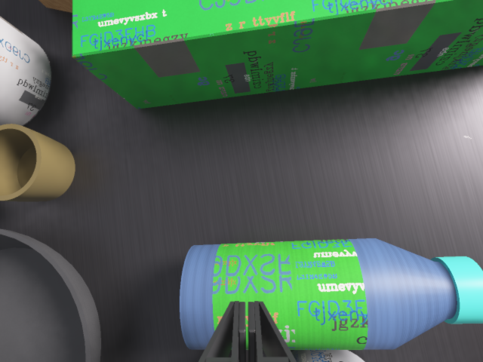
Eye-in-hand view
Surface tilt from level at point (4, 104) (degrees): 90°
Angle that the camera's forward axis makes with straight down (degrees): 10°
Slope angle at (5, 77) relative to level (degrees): 90°
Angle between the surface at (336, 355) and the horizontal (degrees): 90°
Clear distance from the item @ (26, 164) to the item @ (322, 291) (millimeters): 99 mm
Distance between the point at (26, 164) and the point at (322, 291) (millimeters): 205 mm
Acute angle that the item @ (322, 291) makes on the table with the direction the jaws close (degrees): 2°
